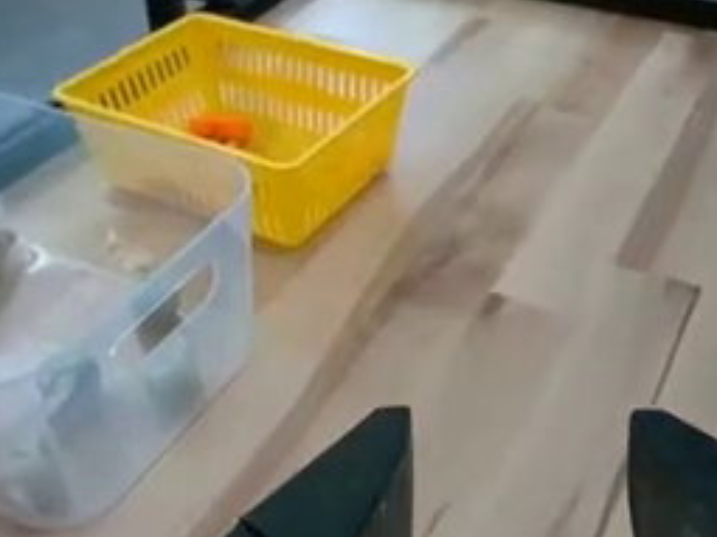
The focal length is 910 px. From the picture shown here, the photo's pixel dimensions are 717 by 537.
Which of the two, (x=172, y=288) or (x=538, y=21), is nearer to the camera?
(x=172, y=288)

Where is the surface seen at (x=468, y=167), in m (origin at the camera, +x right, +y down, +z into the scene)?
(0.061, -0.055, 0.499)

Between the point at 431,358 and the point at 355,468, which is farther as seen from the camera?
the point at 431,358

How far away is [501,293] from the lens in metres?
0.41

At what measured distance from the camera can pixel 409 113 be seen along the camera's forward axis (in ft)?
1.80

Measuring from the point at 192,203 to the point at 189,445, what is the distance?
128 millimetres

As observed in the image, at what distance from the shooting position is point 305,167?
0.41 m

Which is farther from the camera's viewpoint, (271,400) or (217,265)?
(271,400)

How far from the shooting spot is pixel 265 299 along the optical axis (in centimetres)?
42.4

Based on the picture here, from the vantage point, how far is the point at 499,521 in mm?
319

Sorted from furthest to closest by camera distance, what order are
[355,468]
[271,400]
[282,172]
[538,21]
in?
[538,21] → [282,172] → [271,400] → [355,468]

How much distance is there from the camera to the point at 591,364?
1.232 feet

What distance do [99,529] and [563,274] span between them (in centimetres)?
22.8

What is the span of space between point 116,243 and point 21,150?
6.5 cm

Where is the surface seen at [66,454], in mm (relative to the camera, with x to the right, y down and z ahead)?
(-96, 61, 308)

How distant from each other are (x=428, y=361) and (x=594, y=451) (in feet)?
0.27

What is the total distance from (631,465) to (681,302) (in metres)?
0.32

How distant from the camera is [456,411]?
36.0 centimetres

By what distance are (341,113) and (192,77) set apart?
0.323ft

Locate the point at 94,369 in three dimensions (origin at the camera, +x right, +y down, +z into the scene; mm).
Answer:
(-83, 32, 298)

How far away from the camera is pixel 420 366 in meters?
0.38

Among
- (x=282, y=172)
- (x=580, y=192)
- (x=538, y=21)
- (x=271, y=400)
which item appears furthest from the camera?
(x=538, y=21)

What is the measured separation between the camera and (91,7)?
2916 millimetres
